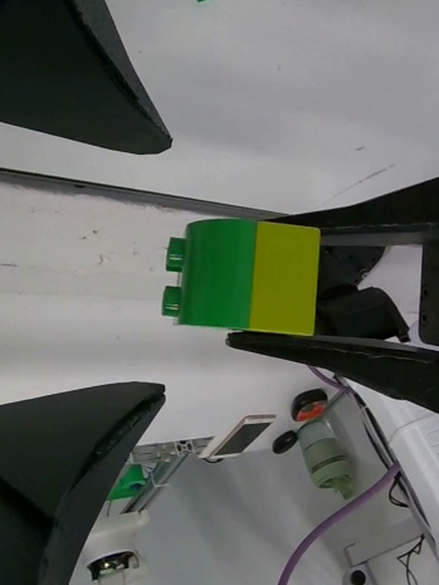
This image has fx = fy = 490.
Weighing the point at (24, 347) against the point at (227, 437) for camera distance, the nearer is the point at (24, 347).
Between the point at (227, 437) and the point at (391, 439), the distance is 53.7 cm.
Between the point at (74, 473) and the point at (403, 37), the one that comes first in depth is the point at (74, 473).
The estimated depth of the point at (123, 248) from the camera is 47.6 cm.
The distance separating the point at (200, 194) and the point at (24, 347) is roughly 27.7 cm.
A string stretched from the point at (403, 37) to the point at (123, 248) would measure 30.6 cm.
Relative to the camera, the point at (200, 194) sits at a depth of 46.1 cm.
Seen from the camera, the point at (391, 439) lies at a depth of 44.6 cm.
